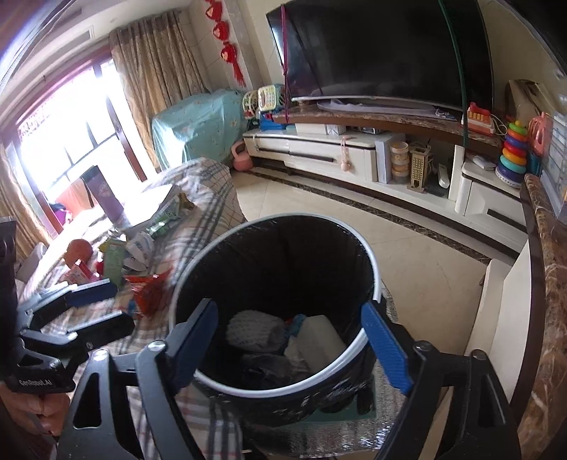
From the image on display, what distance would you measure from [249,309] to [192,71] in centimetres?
286.1

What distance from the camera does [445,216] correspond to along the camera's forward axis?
765 mm

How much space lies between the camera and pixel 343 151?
1.01m

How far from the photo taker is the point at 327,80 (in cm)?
100.6

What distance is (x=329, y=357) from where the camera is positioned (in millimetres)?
208

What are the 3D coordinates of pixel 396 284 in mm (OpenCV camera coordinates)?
(387, 147, 700)

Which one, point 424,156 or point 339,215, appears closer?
point 424,156

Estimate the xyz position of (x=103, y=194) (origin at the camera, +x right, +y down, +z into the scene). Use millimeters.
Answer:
(-550, -146, 465)

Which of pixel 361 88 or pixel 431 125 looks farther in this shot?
pixel 361 88

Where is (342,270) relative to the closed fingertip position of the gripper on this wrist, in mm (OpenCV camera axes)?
(63, -4, 120)

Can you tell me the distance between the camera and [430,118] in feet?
2.20

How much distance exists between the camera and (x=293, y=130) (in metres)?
1.28

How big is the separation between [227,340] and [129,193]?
70.7 centimetres

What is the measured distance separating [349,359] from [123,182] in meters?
4.00

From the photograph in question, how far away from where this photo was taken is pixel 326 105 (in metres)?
1.08

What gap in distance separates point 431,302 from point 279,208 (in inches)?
36.50

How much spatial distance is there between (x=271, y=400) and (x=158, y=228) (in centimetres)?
33.9

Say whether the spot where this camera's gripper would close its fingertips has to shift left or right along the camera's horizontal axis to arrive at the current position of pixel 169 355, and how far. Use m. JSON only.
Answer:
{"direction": "left", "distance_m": 0.045}

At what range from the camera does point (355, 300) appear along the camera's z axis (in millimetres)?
232

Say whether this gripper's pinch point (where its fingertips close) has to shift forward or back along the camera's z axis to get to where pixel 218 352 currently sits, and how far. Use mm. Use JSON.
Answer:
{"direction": "forward", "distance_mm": 87}

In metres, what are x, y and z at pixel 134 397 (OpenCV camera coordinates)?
(-0.163, 0.164, 0.143)

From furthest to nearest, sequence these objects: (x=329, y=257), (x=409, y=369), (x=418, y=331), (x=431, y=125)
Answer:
(x=431, y=125)
(x=418, y=331)
(x=329, y=257)
(x=409, y=369)

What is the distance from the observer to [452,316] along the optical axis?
1.764ft

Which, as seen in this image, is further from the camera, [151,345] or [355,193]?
[355,193]

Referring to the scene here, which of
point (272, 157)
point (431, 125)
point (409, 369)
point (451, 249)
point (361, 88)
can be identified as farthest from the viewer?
point (272, 157)

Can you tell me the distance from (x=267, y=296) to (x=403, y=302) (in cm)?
55.0

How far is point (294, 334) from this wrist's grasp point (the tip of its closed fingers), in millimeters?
182
